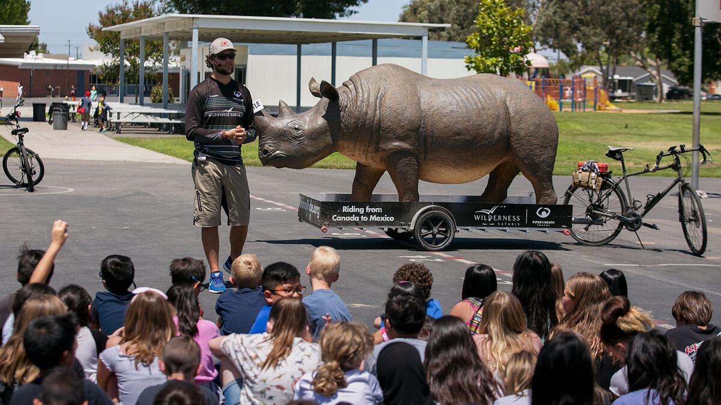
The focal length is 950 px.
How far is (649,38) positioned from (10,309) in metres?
64.9

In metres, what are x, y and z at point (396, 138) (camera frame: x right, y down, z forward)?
(0.46, -0.81, 11.98)

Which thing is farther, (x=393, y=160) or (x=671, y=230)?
(x=671, y=230)

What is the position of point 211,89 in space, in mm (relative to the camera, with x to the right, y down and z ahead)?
(-1454, -1102, 9273)

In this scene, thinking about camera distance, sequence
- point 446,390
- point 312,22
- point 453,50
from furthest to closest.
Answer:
point 453,50 → point 312,22 → point 446,390

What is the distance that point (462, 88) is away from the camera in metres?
12.5

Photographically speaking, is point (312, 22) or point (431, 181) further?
point (312, 22)

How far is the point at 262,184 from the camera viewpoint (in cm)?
1939

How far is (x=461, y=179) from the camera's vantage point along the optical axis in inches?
504

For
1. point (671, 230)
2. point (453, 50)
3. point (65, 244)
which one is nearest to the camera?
point (65, 244)

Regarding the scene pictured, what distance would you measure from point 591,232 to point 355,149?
3.74m

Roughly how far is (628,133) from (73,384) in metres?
38.1

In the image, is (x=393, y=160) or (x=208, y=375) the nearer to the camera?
(x=208, y=375)

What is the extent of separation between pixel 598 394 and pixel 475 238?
8870mm

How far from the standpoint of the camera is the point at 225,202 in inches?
372

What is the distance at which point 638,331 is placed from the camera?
5527mm

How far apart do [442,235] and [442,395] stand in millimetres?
7404

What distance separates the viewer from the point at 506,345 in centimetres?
548

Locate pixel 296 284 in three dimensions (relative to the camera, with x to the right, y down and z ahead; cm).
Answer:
(-42, 54, 628)

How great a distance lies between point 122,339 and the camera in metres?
5.29

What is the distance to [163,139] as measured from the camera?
3231cm

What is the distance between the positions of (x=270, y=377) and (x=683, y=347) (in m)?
2.65

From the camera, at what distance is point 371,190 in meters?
12.9
